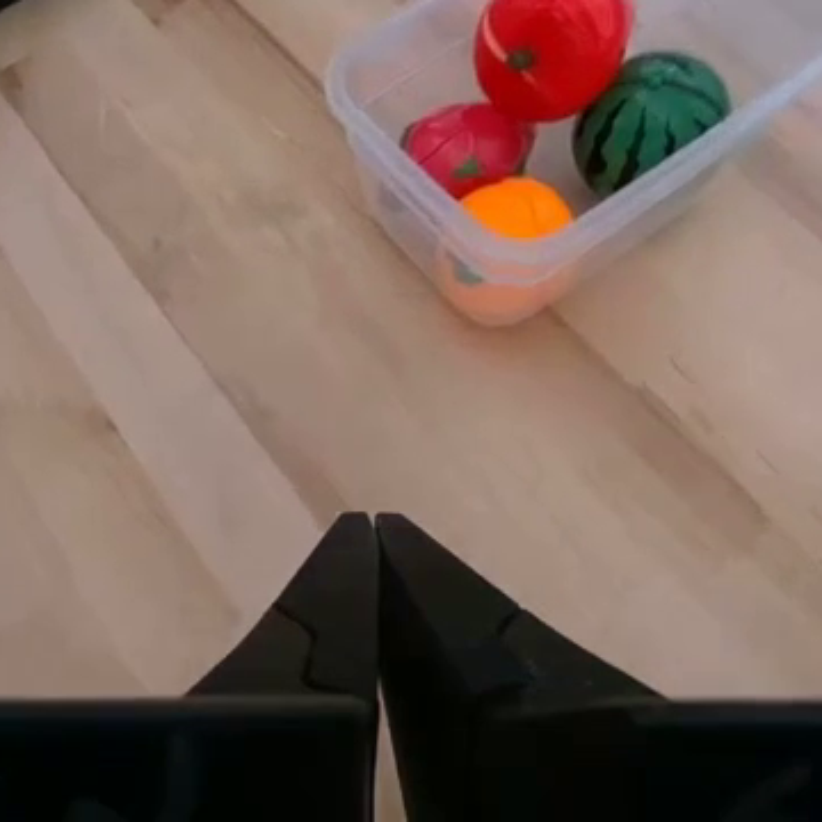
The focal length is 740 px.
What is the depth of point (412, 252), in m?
0.332
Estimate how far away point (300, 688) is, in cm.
5.9
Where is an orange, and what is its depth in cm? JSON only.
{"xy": [517, 211], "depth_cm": 28.3}
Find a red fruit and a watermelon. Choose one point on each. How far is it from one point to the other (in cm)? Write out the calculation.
Red fruit: pixel (546, 53), depth: about 27.9 cm
Watermelon: pixel (649, 119), depth: about 28.5 cm
Difference across the image: about 4.8 cm
Depth difference = 28.5 - 27.9 = 0.6 cm
Distance = sqrt(difference across the image^2 + depth difference^2) = sqrt(4.8^2 + 0.6^2) = 4.8 cm
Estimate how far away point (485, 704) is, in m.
0.063
